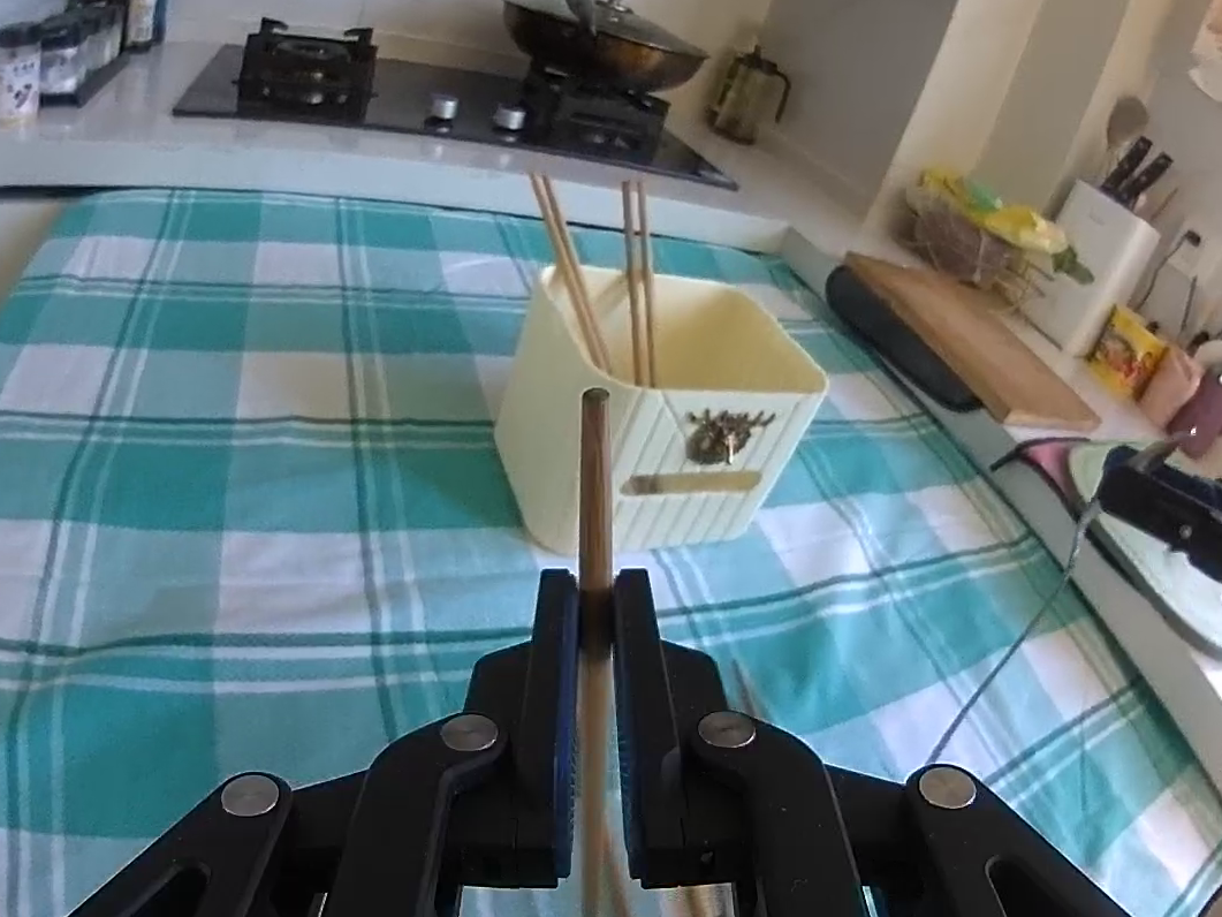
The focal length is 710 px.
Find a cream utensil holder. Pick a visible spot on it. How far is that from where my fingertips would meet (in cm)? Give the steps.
Where the fingertips would meet: at (586, 595), depth ~ 13.1 cm
Cream utensil holder: at (705, 440), depth ~ 37.9 cm
Forward = object depth - fingertip depth = 37.9 - 13.1 = 24.8 cm
Right of the fingertips ~ 6.3 cm
Down from the fingertips ~ -1.8 cm
Total distance = sqrt(forward**2 + right**2 + down**2) = sqrt(24.8**2 + 6.3**2 + (-1.8)**2) = 25.7 cm
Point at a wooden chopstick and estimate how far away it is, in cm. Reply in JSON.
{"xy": [622, 893], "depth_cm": 24.8}
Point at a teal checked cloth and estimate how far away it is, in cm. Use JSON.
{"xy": [205, 529], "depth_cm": 34.0}
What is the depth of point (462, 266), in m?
0.656
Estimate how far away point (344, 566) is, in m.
0.355
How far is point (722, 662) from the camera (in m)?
0.375
